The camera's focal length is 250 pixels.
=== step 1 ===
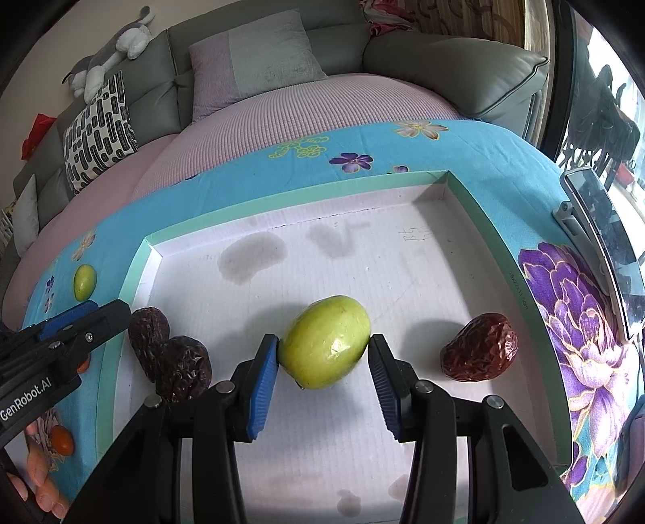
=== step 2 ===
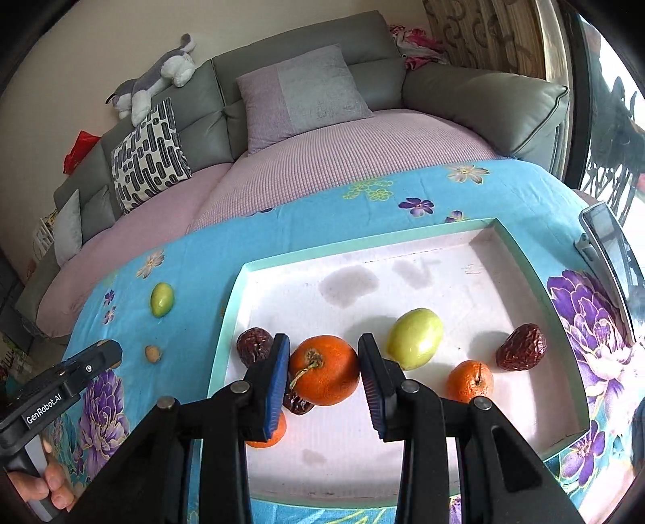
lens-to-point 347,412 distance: 0.16 metres
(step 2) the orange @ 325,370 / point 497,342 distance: 0.15 metres
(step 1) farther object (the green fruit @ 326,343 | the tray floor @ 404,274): The tray floor
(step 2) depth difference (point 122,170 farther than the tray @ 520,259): 0.51 metres
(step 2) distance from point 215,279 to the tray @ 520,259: 0.36 metres
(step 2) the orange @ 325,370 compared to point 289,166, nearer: The orange @ 325,370
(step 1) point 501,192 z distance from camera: 0.18 metres
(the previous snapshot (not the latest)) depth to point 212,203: 0.25 metres
